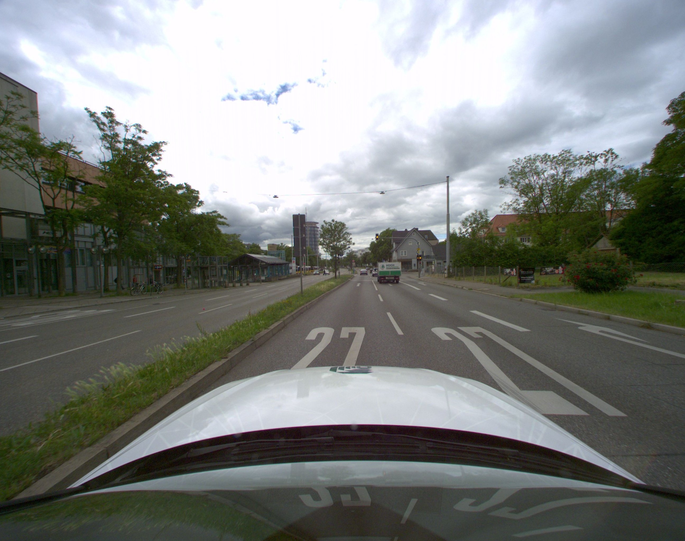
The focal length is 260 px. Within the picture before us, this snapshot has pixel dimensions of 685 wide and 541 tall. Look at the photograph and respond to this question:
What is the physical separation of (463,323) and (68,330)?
12168 millimetres

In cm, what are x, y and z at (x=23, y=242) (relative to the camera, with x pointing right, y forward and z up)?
(-2739, 2170, 225)

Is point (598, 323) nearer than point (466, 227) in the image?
Yes

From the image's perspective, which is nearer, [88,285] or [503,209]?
[88,285]

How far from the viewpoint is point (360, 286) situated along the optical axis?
21.9 metres

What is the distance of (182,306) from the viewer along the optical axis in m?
13.8

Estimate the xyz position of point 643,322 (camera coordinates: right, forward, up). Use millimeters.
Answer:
(7153, 6184, -1266)

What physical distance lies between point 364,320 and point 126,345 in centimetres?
573

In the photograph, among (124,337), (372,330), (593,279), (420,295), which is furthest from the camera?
(420,295)

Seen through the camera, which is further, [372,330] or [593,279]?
[593,279]

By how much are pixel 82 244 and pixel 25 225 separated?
4548mm

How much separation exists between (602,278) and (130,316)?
741 inches

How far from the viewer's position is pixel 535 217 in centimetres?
3700

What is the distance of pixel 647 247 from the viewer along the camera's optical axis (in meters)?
22.0

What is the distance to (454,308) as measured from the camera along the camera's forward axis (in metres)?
9.47

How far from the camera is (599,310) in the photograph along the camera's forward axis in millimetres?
7538

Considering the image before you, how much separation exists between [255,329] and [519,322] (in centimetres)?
680

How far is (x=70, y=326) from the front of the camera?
9.09m

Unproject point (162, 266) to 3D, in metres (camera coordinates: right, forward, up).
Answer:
(-28.58, 39.71, 0.39)

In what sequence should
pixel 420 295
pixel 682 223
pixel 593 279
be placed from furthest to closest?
pixel 682 223
pixel 420 295
pixel 593 279

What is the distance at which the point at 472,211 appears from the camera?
28221 mm

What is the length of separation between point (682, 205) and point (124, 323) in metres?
37.8

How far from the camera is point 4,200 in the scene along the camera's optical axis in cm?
2179
